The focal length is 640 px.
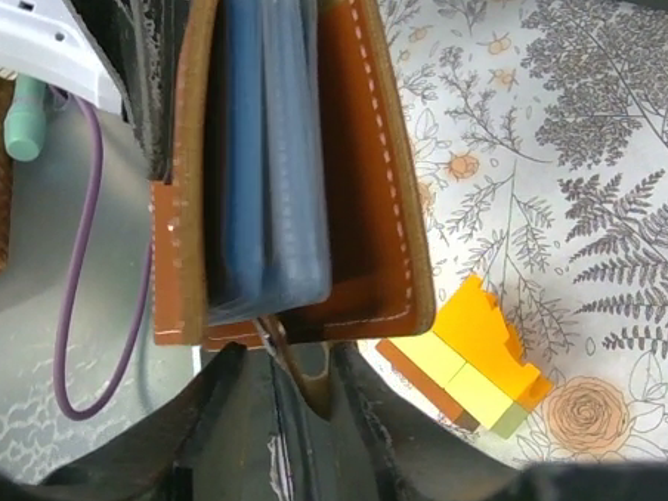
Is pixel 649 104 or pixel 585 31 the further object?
pixel 585 31

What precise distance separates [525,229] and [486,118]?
0.288ft

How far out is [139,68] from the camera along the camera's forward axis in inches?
6.03

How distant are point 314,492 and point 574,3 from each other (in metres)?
0.355

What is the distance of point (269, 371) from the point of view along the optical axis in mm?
429

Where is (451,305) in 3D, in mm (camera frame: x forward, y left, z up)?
(353, -63, -30)

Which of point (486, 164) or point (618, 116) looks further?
point (486, 164)

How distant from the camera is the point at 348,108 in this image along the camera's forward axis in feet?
0.343

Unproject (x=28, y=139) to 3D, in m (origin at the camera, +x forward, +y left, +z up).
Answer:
(0.689, 0.338, 0.123)

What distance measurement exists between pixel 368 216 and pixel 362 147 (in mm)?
11

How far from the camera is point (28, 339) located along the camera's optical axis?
588mm

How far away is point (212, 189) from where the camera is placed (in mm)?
98

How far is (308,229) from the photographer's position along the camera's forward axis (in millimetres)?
94

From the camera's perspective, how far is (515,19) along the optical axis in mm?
452

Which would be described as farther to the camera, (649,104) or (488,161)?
(488,161)

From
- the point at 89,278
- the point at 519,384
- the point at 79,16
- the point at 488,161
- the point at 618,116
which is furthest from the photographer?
the point at 89,278

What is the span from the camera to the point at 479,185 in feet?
1.355

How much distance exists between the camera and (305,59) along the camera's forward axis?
0.099m

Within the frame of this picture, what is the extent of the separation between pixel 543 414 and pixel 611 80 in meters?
0.205

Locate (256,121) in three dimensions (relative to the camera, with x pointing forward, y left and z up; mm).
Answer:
(96, 12, 19)

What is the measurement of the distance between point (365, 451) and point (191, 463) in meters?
0.022

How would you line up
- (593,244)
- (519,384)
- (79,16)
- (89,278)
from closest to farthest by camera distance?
(79,16), (519,384), (593,244), (89,278)

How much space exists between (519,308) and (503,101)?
0.474 ft
